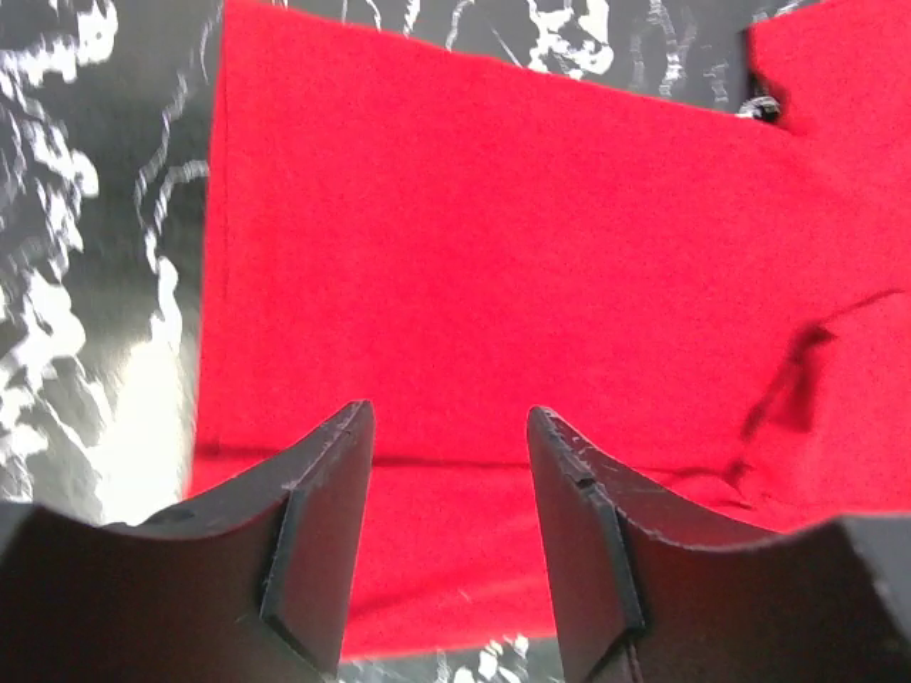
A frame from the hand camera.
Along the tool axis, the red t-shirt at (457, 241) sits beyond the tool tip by 18.6 cm.
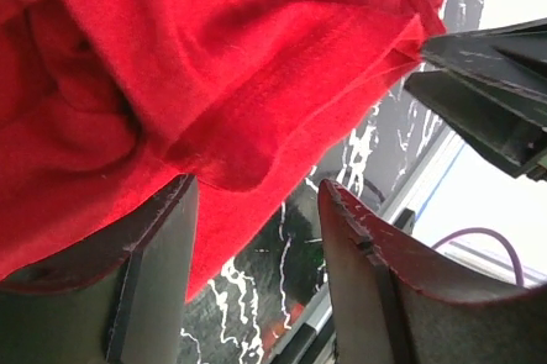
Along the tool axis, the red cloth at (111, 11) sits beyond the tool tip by 0.8 cm.
